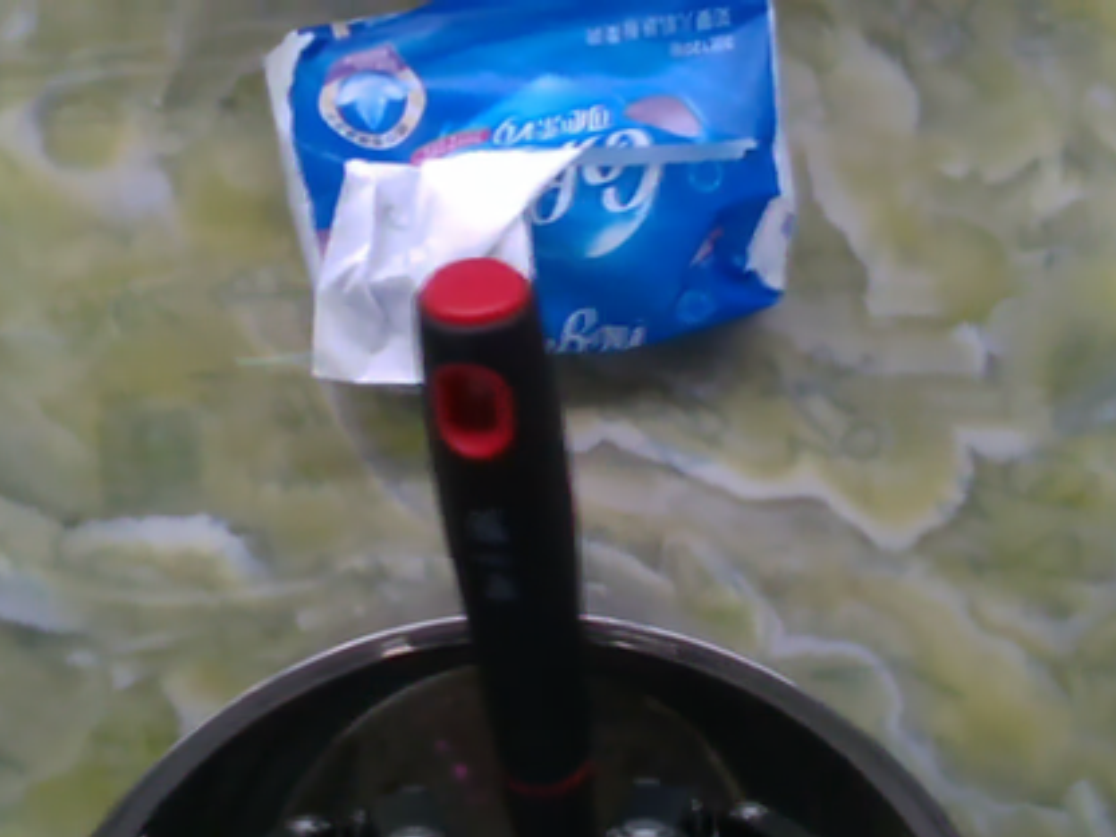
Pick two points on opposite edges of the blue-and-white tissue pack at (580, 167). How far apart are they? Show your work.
Real size ≈ 14.0 cm
Edge pixels: (297, 211), (782, 137)
Size in pixels = √((782 - 297)² + (211 - 137)²) = 491 px
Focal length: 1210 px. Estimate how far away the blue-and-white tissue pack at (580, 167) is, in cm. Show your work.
Depth = focal length × real size / size in pixels = 1210 × 14.0 / 491 = 34.5 cm
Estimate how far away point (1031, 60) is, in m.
0.39
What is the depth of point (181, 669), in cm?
39.8
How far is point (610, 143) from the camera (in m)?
0.34
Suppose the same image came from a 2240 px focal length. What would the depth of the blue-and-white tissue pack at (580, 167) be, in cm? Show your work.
Depth = focal length × real size / size in pixels = 2240 × 14.0 / 491 = 63.9 cm
